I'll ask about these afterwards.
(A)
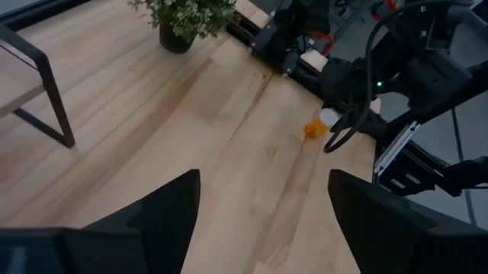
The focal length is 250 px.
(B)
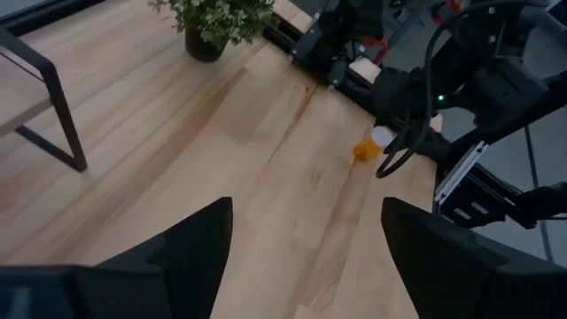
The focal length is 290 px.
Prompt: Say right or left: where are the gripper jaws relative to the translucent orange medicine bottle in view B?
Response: left

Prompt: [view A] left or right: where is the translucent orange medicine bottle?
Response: right

